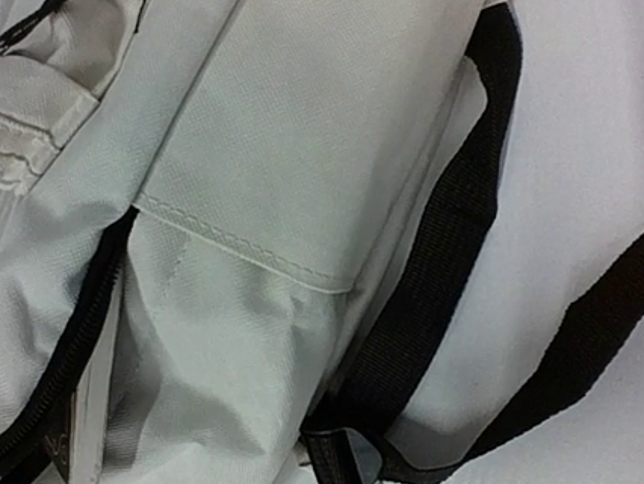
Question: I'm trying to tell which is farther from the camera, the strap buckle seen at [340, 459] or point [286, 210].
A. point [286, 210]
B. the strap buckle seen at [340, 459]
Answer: B

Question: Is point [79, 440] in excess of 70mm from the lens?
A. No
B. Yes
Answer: B

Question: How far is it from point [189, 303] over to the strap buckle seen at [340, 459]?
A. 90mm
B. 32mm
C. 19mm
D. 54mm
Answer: A

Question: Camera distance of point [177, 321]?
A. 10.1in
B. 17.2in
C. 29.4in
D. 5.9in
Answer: D

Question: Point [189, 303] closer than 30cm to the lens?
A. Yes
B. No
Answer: A

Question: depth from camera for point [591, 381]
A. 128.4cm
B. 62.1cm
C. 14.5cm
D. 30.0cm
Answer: C

